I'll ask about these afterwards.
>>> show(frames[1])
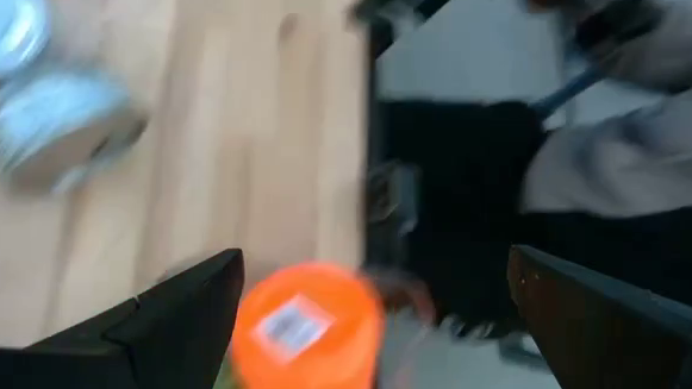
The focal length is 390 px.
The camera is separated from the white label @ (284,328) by 9.3 inches.
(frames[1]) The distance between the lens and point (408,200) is 13.1 inches.
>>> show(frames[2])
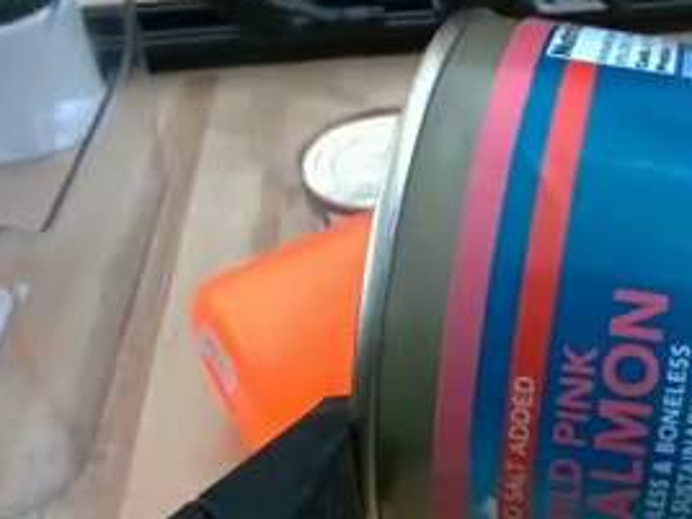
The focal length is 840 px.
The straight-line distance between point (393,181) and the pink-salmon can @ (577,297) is 0.9 inches.
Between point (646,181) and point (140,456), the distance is 10.3 inches.
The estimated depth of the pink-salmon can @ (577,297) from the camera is 3.3 inches.
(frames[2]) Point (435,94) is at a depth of 3.6 inches.
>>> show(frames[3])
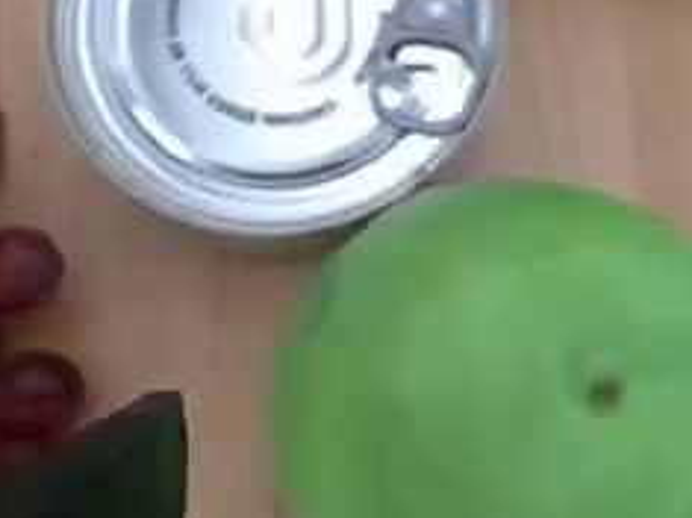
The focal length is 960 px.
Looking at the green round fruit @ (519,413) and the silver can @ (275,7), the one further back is the silver can.
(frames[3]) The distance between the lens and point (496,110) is 8.1 inches.
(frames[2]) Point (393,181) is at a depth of 3.6 inches.
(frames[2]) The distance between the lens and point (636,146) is 3.4 inches.
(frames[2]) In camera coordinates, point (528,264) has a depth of 3.3 inches.
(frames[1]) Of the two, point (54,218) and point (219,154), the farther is point (219,154).
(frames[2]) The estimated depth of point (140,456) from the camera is 12.2 inches.
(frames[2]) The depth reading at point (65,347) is 14.1 inches.
